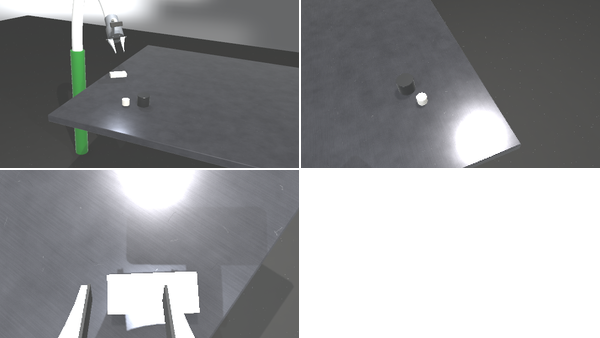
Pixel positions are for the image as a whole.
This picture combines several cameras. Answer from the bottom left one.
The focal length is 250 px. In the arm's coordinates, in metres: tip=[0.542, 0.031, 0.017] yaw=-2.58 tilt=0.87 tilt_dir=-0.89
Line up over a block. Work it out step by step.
Block: at (151, 292)
Where the gripper would land if it went straight down: (143, 292)
Gap right in the picture ≈ 0.007 m
Gap up in the picture ≈ 0.000 m
Picture right, in the arm's axes = (cos(yaw), sin(yaw)) = (cos(-2.58), sin(-2.58)) = (-0.846, -0.533)
Picture up, in the arm's axes = (-sin(yaw), cos(yaw)) = (0.533, -0.846)
Move = gap right × picture right + gap up × picture up = 0.007 × (-0.846, -0.533) + 0.000 × (0.533, -0.846) = (-0.006, -0.004) m
Goal = tip + move = (0.542, 0.031) + (-0.006, -0.004) = (0.536, 0.027) m
Length of the move = √((-0.006)² + (-0.004)²) = 0.007 m
Lined up already (within 0.02 m)? 0.007 < 0.02, so yes
